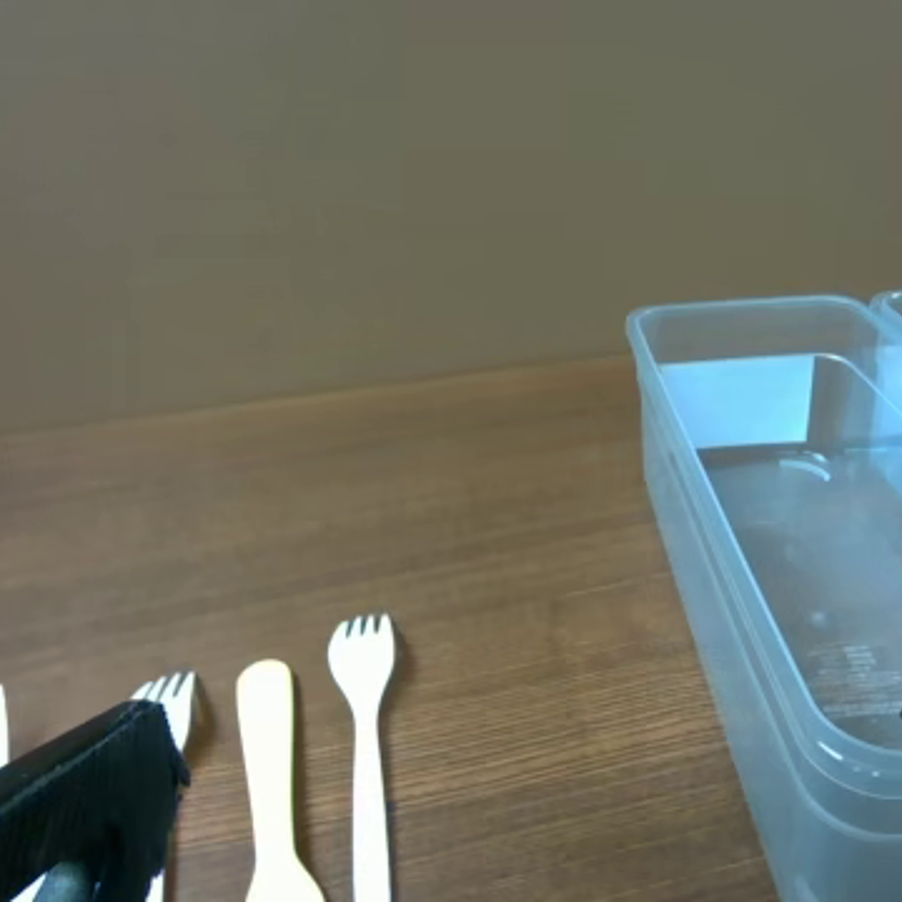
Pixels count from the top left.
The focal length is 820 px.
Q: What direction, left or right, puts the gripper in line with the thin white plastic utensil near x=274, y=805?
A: Left
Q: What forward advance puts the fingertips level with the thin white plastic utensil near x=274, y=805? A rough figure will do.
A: 14cm
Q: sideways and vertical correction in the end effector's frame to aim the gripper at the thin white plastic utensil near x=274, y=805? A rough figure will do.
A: Left 11cm, then down 17cm
